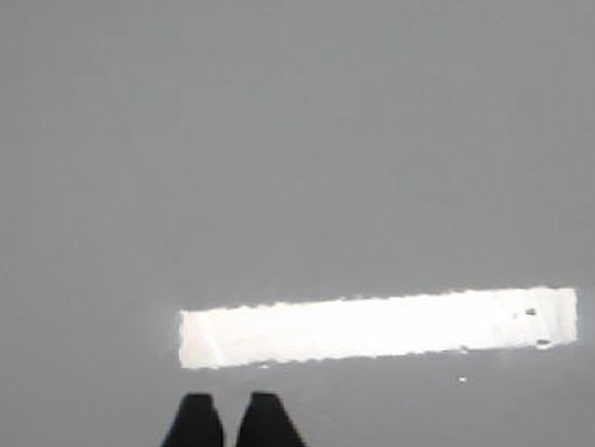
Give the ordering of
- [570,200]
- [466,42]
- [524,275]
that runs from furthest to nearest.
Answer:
1. [466,42]
2. [570,200]
3. [524,275]

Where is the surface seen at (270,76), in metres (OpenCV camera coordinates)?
(-0.016, -0.084, 0.452)

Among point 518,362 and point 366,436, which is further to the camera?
point 518,362

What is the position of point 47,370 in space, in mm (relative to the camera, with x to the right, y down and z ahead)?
(-109, 64, 341)

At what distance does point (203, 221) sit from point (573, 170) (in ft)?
0.69

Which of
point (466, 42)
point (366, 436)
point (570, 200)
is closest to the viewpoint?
point (366, 436)

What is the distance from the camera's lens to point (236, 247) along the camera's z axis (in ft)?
1.29

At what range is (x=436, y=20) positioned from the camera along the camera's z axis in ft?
1.63

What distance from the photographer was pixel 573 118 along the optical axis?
481mm

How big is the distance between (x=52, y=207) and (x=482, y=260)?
0.720 feet

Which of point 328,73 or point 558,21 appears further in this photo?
point 558,21

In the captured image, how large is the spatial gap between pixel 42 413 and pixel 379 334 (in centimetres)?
15.8

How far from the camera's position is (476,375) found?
38.0cm

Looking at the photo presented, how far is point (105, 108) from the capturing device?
0.42 meters

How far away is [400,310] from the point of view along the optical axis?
15.37 inches

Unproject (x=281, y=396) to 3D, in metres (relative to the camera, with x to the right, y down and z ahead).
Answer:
(-0.007, 0.077, 0.356)

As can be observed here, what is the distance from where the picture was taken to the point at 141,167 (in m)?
0.41

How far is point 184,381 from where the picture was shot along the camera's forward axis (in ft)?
1.15

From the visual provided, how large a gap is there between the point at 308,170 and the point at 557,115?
15.8 centimetres

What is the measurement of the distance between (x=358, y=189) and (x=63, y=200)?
154 millimetres

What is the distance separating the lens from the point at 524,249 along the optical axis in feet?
1.39

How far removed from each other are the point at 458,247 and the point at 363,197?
0.180 feet

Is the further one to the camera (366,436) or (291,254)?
(291,254)
